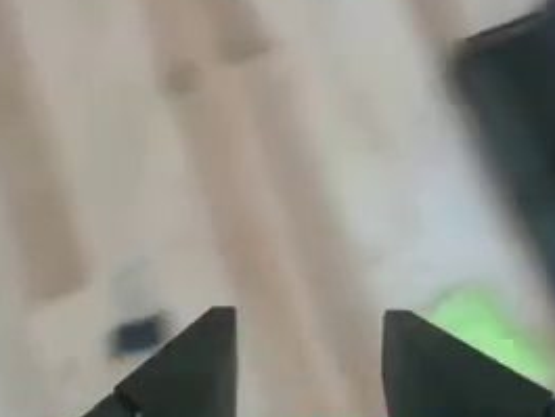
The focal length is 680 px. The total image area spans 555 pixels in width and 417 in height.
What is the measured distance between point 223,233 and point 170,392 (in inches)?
14.91

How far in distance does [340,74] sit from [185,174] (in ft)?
0.41

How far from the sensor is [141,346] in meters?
0.43

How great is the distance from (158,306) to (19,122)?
165mm

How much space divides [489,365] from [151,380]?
41 mm

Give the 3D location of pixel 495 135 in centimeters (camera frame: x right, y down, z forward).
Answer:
(13.7, -4.6, 43.7)

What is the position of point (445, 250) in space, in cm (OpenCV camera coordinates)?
(10.7, 2.7, 44.3)

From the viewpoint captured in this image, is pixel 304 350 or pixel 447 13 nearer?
pixel 304 350

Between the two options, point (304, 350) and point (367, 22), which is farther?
point (367, 22)

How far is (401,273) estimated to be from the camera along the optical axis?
442 mm

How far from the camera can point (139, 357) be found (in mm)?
439

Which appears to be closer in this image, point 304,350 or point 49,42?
point 304,350

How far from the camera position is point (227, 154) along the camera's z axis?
1.515ft

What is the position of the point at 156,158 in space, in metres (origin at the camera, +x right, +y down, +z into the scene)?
(-0.083, -0.034, 0.463)

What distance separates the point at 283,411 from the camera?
429 millimetres

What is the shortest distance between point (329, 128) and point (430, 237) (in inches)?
3.85

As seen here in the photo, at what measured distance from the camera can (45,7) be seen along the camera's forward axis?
0.49 metres

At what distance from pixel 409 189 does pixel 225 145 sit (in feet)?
0.41

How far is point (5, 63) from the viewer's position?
48.2 centimetres

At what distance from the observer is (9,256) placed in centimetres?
45.5

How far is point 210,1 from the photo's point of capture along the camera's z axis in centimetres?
48.3
